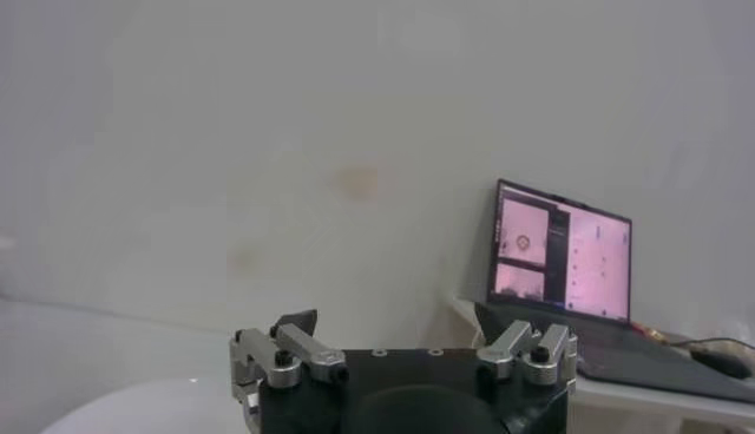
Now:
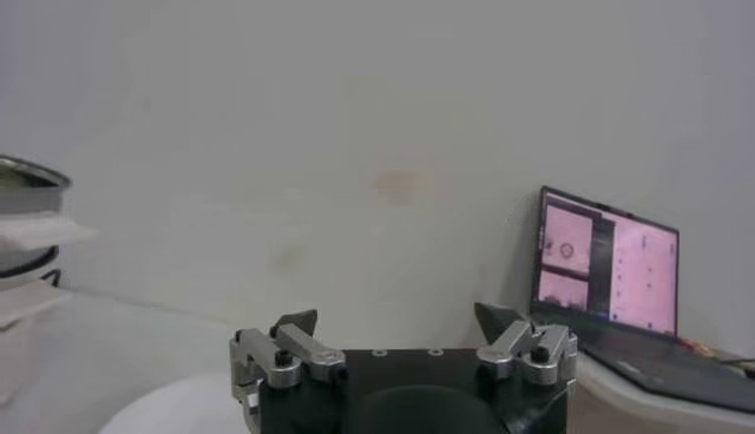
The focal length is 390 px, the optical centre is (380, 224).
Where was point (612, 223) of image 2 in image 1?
[568, 214]
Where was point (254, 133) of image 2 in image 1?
[203, 132]
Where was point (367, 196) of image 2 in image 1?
[323, 193]
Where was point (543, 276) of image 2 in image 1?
[499, 268]
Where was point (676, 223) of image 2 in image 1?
[629, 213]
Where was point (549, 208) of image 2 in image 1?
[505, 201]
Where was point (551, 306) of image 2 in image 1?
[508, 297]
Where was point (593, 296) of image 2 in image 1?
[549, 286]
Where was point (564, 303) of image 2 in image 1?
[521, 294]
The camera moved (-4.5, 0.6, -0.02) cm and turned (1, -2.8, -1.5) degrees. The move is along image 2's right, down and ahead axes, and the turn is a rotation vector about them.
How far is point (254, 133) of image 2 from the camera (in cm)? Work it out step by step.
In image 1: (203, 132)
Lens distortion: small
With the camera's turn undone = (203, 132) rotated by (-1, 2.8, 1.5) degrees = (228, 137)
Disparity in x = 228 − 254 = -26 px
Pixels from centre = 228 − 380 = -152 px
Depth = (focal length × move right − pixels from centre × move ahead) / disparity = (390 × (-4.5) − (-152) × (-0.02)) / (-26) = (-1755 − 3.04) / (-26) = -1758.04 / (-26) = 67.6 cm
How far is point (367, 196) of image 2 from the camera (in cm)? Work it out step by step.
In image 1: (323, 193)
Lens distortion: small
With the camera's turn undone = (323, 193) rotated by (-1, 2.8, 1.5) degrees = (343, 199)
Disparity in x = 343 − 367 = -24 px
Pixels from centre = 343 − 380 = -37 px
Depth = (focal length × move right − pixels from centre × move ahead) / disparity = (390 × (-4.5) − (-37) × (-0.02)) / (-24) = (-1755 − 0.74) / (-24) = -1755.74 / (-24) = 73.2 cm
